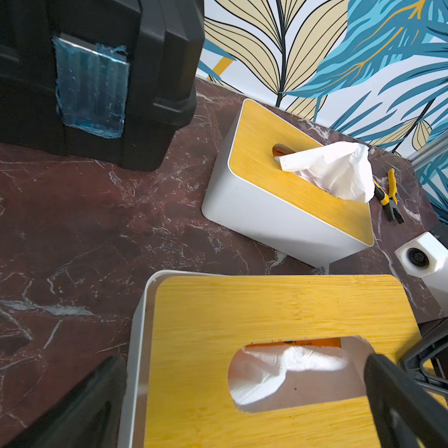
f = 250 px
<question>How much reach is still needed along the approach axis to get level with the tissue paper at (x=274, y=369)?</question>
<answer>5.1 centimetres</answer>
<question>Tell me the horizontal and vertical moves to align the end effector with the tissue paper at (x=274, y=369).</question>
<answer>2.1 centimetres right and 7.6 centimetres down</answer>
